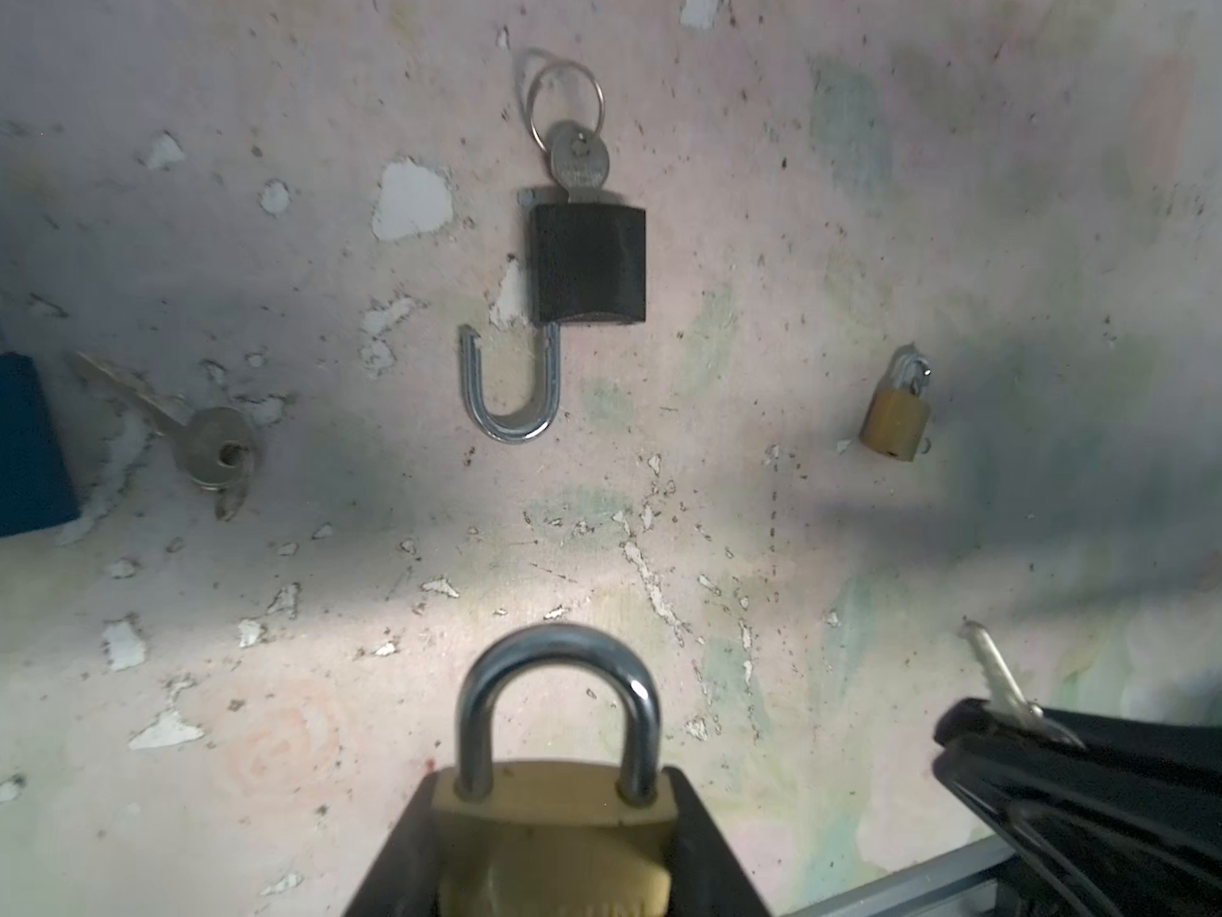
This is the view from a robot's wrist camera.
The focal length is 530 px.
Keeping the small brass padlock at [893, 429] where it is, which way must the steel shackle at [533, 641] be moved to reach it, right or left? right
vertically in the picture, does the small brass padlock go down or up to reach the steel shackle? down
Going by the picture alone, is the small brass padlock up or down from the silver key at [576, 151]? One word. down
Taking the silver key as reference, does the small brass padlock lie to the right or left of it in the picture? right
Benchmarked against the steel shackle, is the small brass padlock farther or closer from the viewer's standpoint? farther
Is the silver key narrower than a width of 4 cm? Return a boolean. true
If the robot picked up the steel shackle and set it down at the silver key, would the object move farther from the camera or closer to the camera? farther
